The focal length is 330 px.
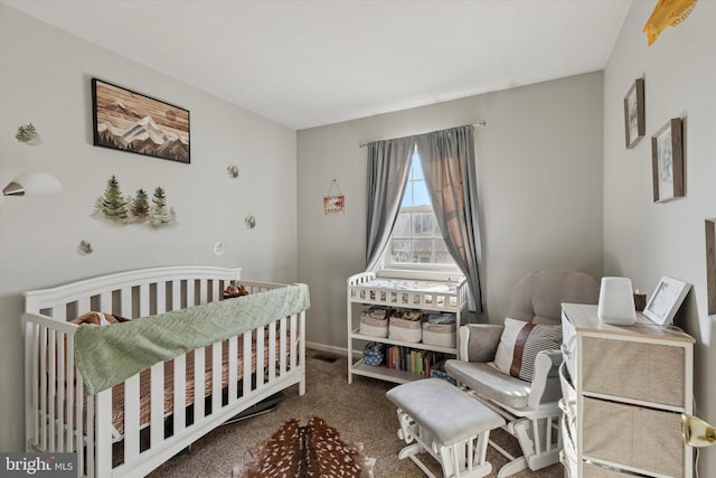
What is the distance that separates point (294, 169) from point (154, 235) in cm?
164

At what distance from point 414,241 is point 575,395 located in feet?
6.46

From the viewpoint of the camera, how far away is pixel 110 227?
6.81 feet

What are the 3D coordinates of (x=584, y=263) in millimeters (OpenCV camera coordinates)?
(1635, 178, 2363)

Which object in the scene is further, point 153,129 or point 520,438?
point 153,129

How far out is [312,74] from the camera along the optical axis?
7.73ft

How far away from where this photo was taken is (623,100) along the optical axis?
178 centimetres

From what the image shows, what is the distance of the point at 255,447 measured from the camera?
6.28ft

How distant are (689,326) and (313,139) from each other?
3.17 meters

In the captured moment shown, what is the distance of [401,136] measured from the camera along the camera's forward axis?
9.93 feet

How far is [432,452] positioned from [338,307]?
73.8 inches

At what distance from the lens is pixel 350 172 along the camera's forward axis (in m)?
3.28

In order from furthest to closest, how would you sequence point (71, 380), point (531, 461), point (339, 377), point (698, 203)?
point (339, 377), point (531, 461), point (71, 380), point (698, 203)

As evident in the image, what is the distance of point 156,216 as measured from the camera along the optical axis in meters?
2.32

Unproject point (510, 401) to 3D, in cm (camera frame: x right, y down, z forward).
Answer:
(80, 84, 171)

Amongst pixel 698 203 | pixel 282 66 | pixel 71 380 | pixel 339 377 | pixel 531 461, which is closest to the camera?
pixel 698 203

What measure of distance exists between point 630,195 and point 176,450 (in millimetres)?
2685

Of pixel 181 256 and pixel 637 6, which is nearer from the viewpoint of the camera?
pixel 637 6

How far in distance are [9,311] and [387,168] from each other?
2659 mm

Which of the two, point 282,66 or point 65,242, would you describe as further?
point 282,66

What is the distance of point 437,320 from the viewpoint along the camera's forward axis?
8.26 ft

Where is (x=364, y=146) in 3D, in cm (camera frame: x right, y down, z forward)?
(6, -91, 320)

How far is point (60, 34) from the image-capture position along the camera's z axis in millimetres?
1835
